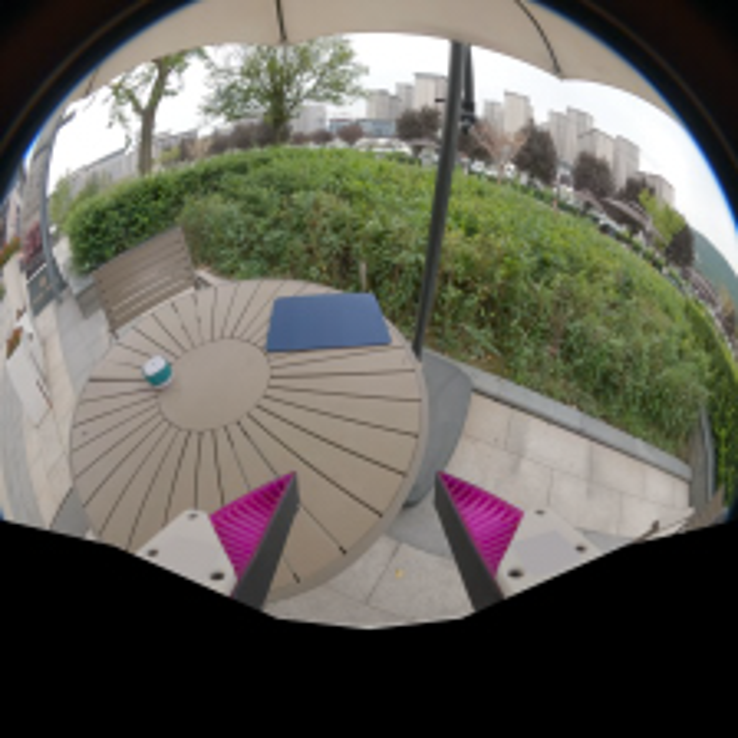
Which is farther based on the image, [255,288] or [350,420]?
[255,288]

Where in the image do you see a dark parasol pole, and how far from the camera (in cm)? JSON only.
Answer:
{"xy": [443, 205], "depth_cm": 77.4}

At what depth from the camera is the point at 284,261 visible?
6.771 feet

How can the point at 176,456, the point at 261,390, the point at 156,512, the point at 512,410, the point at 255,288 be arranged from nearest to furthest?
1. the point at 156,512
2. the point at 176,456
3. the point at 261,390
4. the point at 255,288
5. the point at 512,410

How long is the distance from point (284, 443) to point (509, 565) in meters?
0.385

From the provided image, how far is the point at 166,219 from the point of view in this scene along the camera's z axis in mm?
2421

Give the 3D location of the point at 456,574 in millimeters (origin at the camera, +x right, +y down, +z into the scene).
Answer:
(327, 780, 838)

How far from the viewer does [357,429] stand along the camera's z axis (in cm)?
43.5

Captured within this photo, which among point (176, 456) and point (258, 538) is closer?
point (258, 538)

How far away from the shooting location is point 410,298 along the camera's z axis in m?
1.712

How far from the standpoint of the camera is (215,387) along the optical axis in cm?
47.0

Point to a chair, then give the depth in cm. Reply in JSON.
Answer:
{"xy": [140, 278], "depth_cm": 85.3}

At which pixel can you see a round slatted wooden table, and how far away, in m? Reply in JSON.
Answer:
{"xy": [232, 429], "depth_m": 0.413}

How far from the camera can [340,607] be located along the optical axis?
2.431 ft

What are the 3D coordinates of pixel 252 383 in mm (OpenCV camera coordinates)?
(-209, 28, 484)

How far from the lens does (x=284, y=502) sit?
0.120 m

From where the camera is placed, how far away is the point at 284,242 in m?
1.991

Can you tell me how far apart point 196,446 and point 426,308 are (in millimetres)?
915

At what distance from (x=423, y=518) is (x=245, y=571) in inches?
44.07

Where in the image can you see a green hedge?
(495, 265)

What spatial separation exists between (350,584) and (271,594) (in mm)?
766
